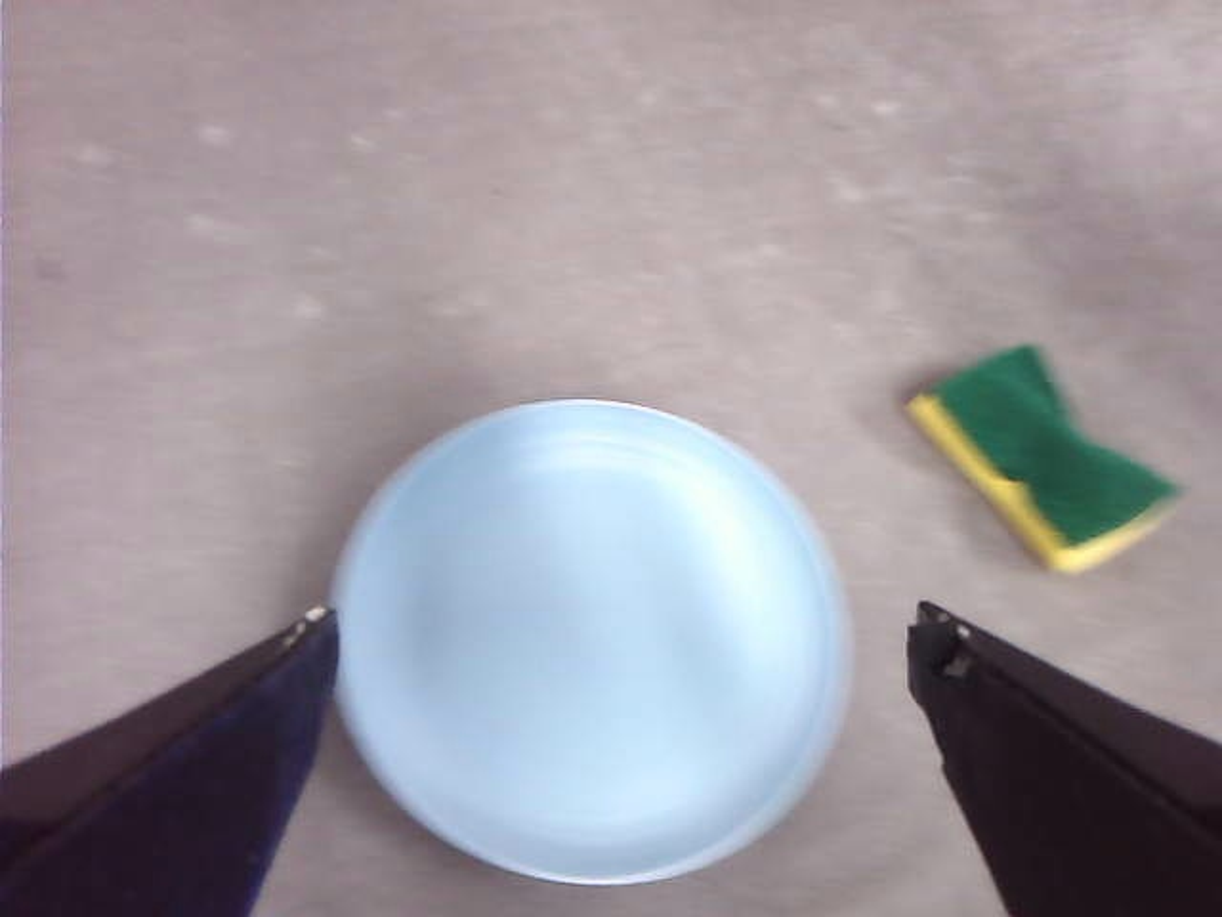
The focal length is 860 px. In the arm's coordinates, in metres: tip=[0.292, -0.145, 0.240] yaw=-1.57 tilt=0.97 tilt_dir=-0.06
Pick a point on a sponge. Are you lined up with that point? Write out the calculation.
Sponge: at (1079, 501)
Going straight down, the gripper lands at: (576, 874)
Error right in the image ≈ 0.221 m
Error up in the image ≈ 0.155 m
Image right, in the arm's axes = (cos(yaw), sin(yaw)) = (cos(-1.57), sin(-1.57)) = (0.001, -1.000)
Image up, in the arm's axes = (-sin(yaw), cos(yaw)) = (1.000, 0.001)
Move = error right × image right + error up × image up = 0.221 × (0.001, -1.000) + 0.155 × (1.000, 0.001) = (0.155, -0.221) m
New position = tip + move = (0.292, -0.145) + (0.155, -0.221) = (0.447, -0.366) m
Distance to move = √(0.155² + (-0.221)²) = 0.270 m
Lined up (within 0.02 m)? 0.270 ≥ 0.02, so no
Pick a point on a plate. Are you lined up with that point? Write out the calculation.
Plate: at (596, 629)
Going straight down, the gripper lands at: (576, 874)
Error right in the image ≈ 0.006 m
Error up in the image ≈ 0.097 m
Image right, in the arm's axes = (cos(yaw), sin(yaw)) = (cos(-1.57), sin(-1.57)) = (0.001, -1.000)
Image up, in the arm's axes = (-sin(yaw), cos(yaw)) = (1.000, 0.001)
Move = error right × image right + error up × image up = 0.006 × (0.001, -1.000) + 0.097 × (1.000, 0.001) = (0.097, -0.006) m
New position = tip + move = (0.292, -0.145) + (0.097, -0.006) = (0.389, -0.151) m
Distance to move = √(0.097² + (-0.006)²) = 0.097 m
Lined up (within 0.02 m)? 0.097 ≥ 0.02, so no
